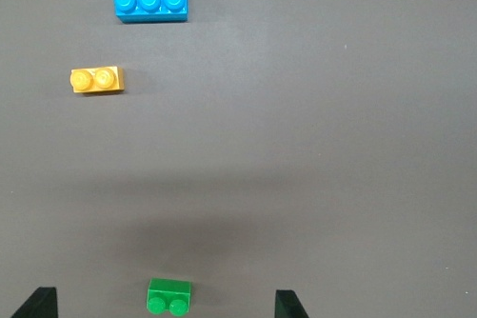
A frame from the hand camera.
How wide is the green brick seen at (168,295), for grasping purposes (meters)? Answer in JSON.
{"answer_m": 0.062}

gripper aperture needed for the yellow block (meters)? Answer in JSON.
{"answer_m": 0.032}

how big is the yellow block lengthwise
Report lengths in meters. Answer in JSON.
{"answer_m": 0.069}

